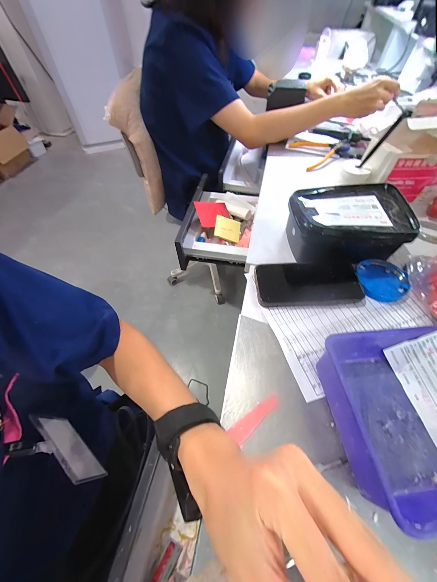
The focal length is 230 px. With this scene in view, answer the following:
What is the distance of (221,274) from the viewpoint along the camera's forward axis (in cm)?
148.2

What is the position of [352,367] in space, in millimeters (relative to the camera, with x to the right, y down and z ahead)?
(170, 97, 290)

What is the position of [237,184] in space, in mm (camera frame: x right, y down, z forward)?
(65, -369, 794)

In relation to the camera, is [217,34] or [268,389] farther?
[217,34]

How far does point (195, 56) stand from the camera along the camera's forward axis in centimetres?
66.2

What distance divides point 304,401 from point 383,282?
0.821ft

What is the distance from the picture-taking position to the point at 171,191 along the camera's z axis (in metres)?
0.918

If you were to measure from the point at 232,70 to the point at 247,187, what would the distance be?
1.276 ft

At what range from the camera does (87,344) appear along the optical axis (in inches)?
10.13

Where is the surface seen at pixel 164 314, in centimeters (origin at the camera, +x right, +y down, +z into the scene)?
(-30.9, 13.3, 130.4)

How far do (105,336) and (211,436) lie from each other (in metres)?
0.170

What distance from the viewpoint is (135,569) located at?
0.295 metres

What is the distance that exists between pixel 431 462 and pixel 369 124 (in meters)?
0.781

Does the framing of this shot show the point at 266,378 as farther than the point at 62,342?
Yes

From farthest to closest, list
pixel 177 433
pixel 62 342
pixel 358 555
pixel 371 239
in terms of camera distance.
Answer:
1. pixel 371 239
2. pixel 62 342
3. pixel 177 433
4. pixel 358 555

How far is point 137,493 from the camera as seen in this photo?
0.974 ft

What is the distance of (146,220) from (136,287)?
593 millimetres

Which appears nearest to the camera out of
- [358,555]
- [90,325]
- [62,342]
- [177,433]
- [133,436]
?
[358,555]

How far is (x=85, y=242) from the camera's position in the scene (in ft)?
5.785

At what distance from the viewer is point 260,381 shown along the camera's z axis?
283 mm

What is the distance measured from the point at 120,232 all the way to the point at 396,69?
5.820 ft

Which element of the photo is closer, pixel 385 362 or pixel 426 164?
pixel 385 362

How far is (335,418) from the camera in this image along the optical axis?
258mm
